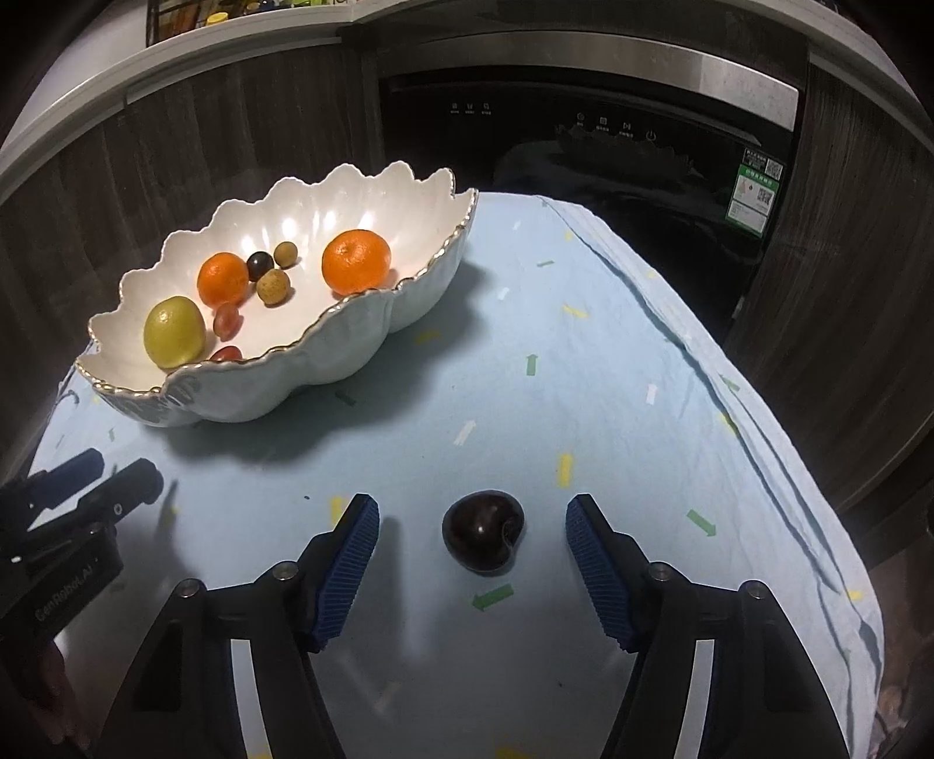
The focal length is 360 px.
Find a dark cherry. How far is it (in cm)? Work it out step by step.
Position in the image: (483, 538)
Endpoints: (444, 516), (517, 543)
Span in pixels = √((517 - 444)² + (543 - 516)²) = 78 px
Actual span ≈ 2.6 cm
Distance from the camera = focal length × actual span / span in pixels = 360 × 2.6 / 78 = 12.0 cm
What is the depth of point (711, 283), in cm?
32.1
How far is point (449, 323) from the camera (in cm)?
21.1
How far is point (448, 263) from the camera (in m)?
0.151
